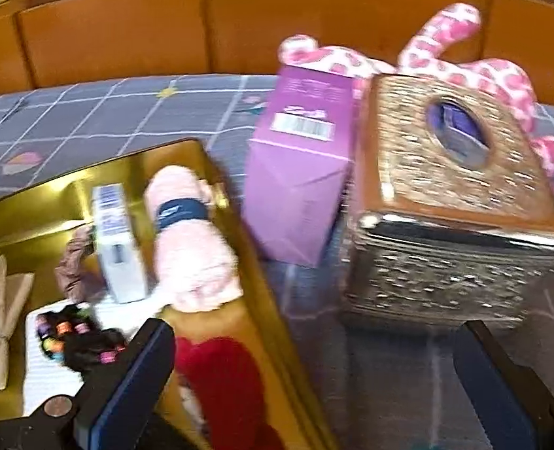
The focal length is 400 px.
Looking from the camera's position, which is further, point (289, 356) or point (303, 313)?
point (303, 313)

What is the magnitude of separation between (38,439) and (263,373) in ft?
0.562

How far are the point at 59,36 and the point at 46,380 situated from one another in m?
0.592

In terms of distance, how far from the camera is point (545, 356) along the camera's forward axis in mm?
213

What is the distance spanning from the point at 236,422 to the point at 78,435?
119mm

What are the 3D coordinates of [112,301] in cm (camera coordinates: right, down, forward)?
(-11.2, 5.2, 25.4)

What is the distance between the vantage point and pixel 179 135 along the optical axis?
1.393 feet

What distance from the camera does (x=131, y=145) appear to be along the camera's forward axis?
16.55 inches

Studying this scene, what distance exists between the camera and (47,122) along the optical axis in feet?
1.628

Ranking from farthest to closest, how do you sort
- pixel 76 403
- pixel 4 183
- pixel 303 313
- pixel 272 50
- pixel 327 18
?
1. pixel 272 50
2. pixel 327 18
3. pixel 4 183
4. pixel 303 313
5. pixel 76 403

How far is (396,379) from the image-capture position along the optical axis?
0.215 meters

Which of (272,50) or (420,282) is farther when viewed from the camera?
(272,50)

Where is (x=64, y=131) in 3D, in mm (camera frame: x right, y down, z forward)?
(-284, -121, 470)

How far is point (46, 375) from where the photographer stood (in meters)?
0.217

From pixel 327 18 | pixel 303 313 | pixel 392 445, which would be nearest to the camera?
pixel 392 445

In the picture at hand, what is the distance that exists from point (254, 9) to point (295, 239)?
0.383 meters

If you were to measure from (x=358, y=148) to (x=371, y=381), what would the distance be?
0.445 feet

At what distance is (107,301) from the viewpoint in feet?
0.833

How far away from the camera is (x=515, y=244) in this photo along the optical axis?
16.7 cm

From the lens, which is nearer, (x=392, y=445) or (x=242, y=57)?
(x=392, y=445)

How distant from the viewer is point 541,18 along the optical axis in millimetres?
409

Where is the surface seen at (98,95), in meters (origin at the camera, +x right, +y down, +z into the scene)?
(-0.268, -0.187, 0.533)

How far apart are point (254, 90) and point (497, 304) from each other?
39.1cm
